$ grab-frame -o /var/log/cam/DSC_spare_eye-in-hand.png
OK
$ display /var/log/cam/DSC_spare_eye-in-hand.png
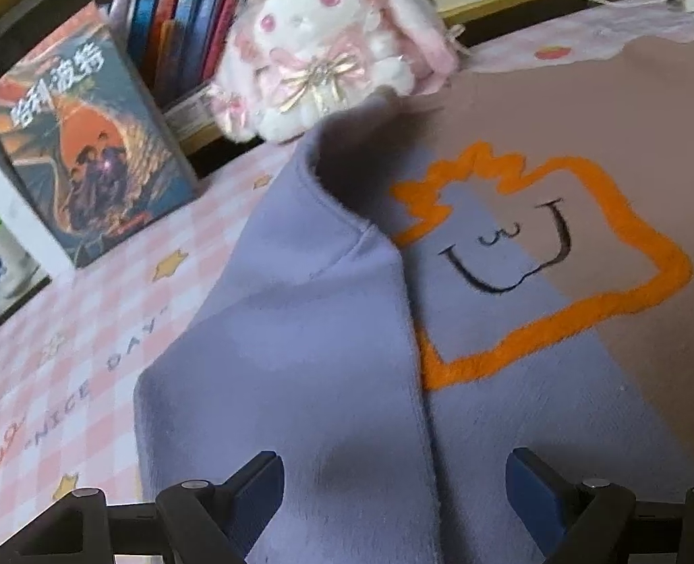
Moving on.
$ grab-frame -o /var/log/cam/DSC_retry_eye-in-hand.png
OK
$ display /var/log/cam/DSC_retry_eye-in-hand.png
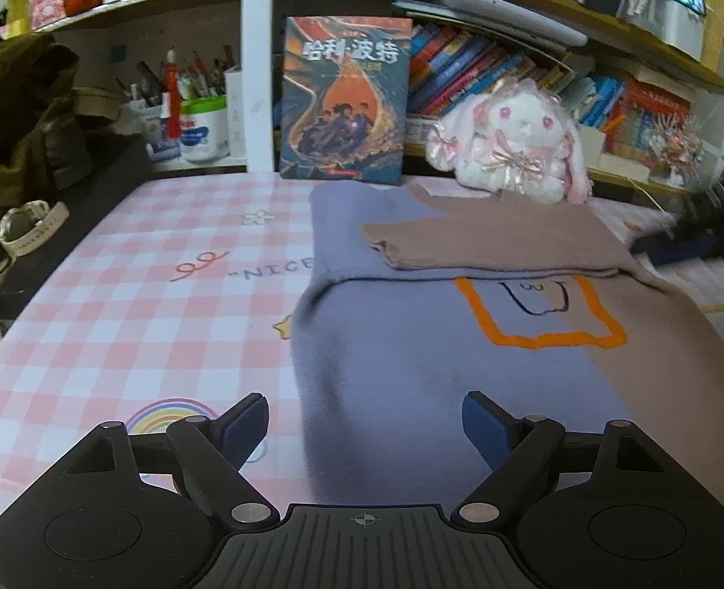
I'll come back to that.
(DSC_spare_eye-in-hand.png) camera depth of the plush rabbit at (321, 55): 42.9 centimeters
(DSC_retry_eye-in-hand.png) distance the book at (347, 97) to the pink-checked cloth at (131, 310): 36.9 centimeters
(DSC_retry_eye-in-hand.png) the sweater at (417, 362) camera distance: 24.1 centimeters
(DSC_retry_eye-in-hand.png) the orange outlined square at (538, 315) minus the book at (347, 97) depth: -17.8 centimeters
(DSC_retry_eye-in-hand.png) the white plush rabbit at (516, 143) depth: 47.2 centimeters
